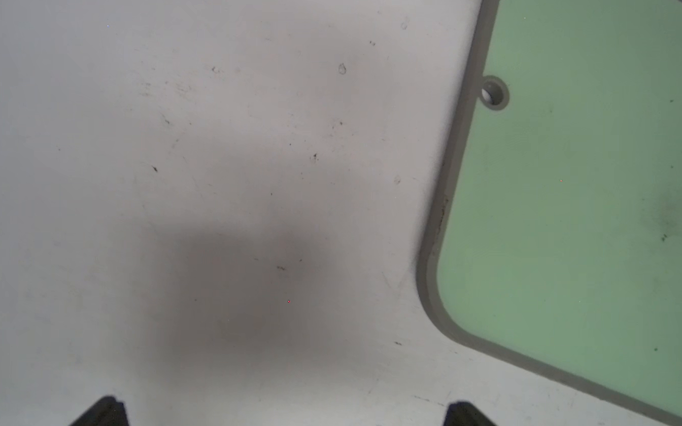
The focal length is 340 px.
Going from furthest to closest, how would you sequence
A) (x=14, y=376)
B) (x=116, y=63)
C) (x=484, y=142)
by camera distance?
(x=484, y=142) > (x=116, y=63) > (x=14, y=376)

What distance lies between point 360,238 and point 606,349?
13.0 centimetres

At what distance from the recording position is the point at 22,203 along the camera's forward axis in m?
0.123

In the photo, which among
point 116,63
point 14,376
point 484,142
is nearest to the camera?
point 14,376

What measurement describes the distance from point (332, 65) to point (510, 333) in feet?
0.487

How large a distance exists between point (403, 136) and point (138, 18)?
0.139 m

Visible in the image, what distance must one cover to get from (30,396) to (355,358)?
0.130 metres

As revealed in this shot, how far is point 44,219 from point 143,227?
0.039 m

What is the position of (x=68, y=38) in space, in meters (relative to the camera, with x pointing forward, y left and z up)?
(0.140, 0.123, 0.074)

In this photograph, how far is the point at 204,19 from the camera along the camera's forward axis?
0.528ft

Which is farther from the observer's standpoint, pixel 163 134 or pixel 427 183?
pixel 427 183

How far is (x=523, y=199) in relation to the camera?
0.608 ft

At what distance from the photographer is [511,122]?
0.192m

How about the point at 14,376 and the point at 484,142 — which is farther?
the point at 484,142

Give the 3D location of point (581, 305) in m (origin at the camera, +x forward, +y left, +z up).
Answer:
(0.184, -0.115, -0.043)

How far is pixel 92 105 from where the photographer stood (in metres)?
0.138

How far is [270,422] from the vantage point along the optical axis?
0.450ft

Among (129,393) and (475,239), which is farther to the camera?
(475,239)

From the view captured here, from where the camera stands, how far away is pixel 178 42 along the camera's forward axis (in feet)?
0.508

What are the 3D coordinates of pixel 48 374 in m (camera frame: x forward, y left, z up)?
(0.115, 0.113, -0.059)

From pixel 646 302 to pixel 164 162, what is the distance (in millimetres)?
246

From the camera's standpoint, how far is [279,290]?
0.485ft

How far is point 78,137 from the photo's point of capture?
0.134 metres
